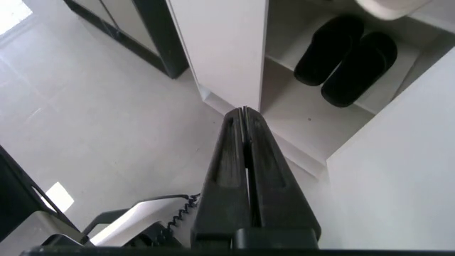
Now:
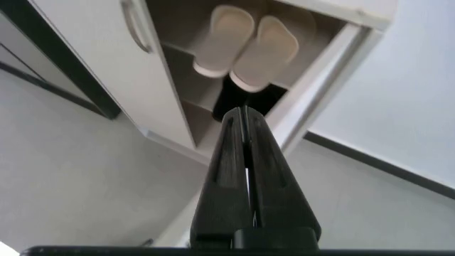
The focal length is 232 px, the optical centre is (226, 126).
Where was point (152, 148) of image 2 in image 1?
[208, 114]
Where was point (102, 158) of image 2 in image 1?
[158, 115]
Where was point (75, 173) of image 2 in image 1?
[131, 124]
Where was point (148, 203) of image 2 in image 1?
[195, 168]
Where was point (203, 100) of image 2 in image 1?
[284, 58]
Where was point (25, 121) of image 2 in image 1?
[96, 69]
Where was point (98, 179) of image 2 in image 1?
[151, 134]
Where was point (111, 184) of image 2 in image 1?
[162, 142]
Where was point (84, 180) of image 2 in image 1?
[138, 133]
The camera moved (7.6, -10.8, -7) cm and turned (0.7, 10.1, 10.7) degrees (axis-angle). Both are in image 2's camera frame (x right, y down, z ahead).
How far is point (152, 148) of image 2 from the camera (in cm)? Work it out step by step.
In image 1: (208, 114)
Lens distortion: small
Without the rotation = (208, 114) rotated by (-0.7, -10.1, -10.7) degrees = (164, 124)
Shift in y = 124 − 148 = -24 px
Pixels from centre = 124 − 126 = -2 px
Depth = (focal length × move down − pixels from centre × move ahead) ÷ shift = (232 × (-10.8) − (-2) × (-7)) ÷ (-24) = (-2505.6 − 14) ÷ (-24) = -2519.6 ÷ (-24) = 105.0 cm
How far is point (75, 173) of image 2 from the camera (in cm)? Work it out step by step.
In image 1: (131, 124)
Lens distortion: small
Without the rotation = (131, 124) rotated by (-0.7, -10.1, -10.7) degrees = (81, 150)
Shift in y = 150 − 173 = -23 px
Pixels from centre = 150 − 126 = 24 px
Depth = (focal length × move down − pixels from centre × move ahead) ÷ shift = (232 × (-10.8) − 24 × (-7)) ÷ (-23) = (-2505.6 − (-168)) ÷ (-23) = -2337.6 ÷ (-23) = 101.6 cm
